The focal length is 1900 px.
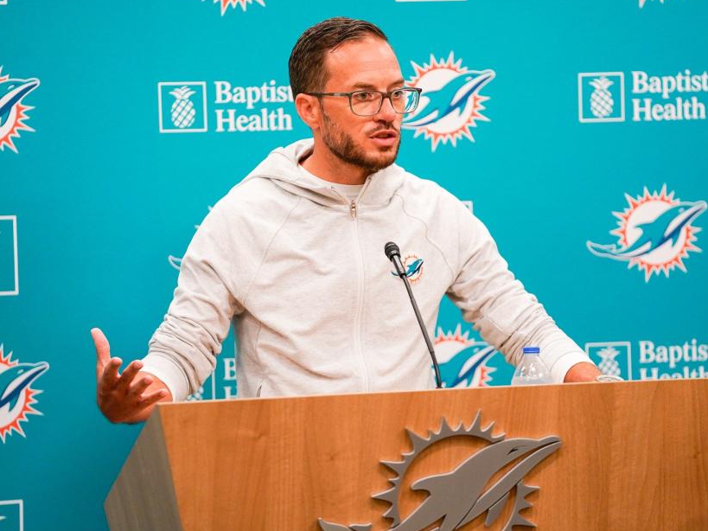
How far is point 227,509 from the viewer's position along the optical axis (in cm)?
300

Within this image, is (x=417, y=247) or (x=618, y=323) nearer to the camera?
(x=417, y=247)

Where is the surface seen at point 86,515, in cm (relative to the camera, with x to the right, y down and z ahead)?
(-81, 76, 577)

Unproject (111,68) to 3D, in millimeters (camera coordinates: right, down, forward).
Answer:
(-726, -590, 5706)

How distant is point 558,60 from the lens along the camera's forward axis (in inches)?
243

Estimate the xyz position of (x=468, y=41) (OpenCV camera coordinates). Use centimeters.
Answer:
(37, -71, 606)

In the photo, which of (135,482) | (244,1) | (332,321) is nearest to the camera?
(135,482)

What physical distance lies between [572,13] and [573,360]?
6.09 ft

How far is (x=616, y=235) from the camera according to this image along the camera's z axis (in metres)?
6.24

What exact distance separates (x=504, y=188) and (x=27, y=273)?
5.09 feet

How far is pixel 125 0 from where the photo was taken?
5.72 metres

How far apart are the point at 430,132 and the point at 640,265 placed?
850mm

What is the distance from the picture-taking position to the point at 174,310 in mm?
4837

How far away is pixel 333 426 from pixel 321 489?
11 cm

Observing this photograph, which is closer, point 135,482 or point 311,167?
point 135,482

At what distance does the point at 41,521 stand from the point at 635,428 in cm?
290

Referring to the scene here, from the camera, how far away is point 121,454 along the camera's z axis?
5812 mm

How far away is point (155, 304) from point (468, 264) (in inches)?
40.6

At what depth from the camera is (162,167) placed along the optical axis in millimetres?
5756

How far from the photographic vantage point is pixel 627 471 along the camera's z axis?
3.27 m

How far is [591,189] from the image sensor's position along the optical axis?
245 inches

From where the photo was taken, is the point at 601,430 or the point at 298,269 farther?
the point at 298,269

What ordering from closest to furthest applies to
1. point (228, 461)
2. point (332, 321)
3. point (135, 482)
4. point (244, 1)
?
point (228, 461)
point (135, 482)
point (332, 321)
point (244, 1)
